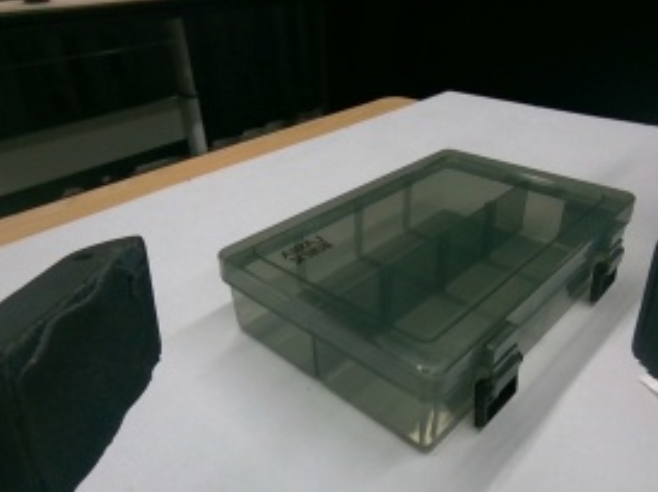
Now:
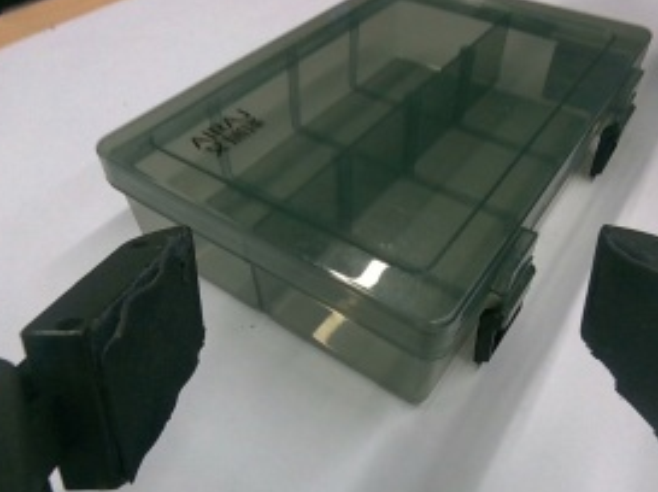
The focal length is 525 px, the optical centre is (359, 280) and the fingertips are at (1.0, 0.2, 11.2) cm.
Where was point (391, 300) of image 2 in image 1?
[404, 356]
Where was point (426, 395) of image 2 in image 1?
[433, 445]
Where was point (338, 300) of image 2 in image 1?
[369, 358]
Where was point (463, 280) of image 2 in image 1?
[458, 349]
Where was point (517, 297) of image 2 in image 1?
[503, 373]
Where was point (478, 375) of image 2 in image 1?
[478, 437]
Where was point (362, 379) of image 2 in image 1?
[386, 432]
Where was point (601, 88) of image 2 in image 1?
[588, 232]
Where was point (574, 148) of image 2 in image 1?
[557, 272]
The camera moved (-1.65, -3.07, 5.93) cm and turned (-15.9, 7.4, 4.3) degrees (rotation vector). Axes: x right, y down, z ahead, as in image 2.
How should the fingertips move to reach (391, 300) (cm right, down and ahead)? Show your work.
Match in image 1: (404, 356)
Lens distortion: small
Corrected for the turn = (404, 356) rotated by (15.9, -7.4, -4.3) degrees = (336, 208)
Shift in y = 208 - 300 = -92 px
Pixels from centre = 208 - 280 = -72 px
Depth = (focal length · move down - pixels from centre · move ahead) / shift = (525 · (-3.07) - (-72) · 5.93) / (-92) = (-1611.75 - (-426.96)) / (-92) = -1184.79 / (-92) = 12.9 cm
Right of the camera = (x - centre x) · depth / focal length = (391 - 359) · 12.9 / 525 = 0.8 cm
Down from the camera = (y - centre y) · depth / focal length = (300 - 280) · 12.9 / 525 = 0.5 cm
From the fingertips = (right, down, depth) - fingertips = (0.8, 0.5, 12.9) - (1.0, 0.2, 11.2) = (-0.2, 0.3, 1.7) cm
Between the fingers? maybe
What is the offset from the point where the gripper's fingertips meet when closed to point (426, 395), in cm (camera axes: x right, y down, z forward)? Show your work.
Match in image 1: (433, 445)
Lens distortion: small
Corrected for the turn = (433, 445) rotated by (15.9, -7.4, -4.3) degrees = (369, 290)
Shift in y = 290 - 395 = -105 px
Pixels from centre = 290 - 280 = 10 px
Depth = (focal length · move down - pixels from centre · move ahead) / shift = (525 · (-3.07) - 10 · 5.93) / (-105) = (-1611.75 - 59.3) / (-105) = -1671.05 / (-105) = 15.9 cm
Right of the camera = (x - centre x) · depth / focal length = (426 - 359) · 15.9 / 525 = 2.0 cm
Down from the camera = (y - centre y) · depth / focal length = (395 - 280) · 15.9 / 525 = 3.5 cm
From the fingertips = (right, down, depth) - fingertips = (2.0, 3.5, 15.9) - (1.0, 0.2, 11.2) = (1.0, 3.3, 4.7) cm
Between the fingers? no
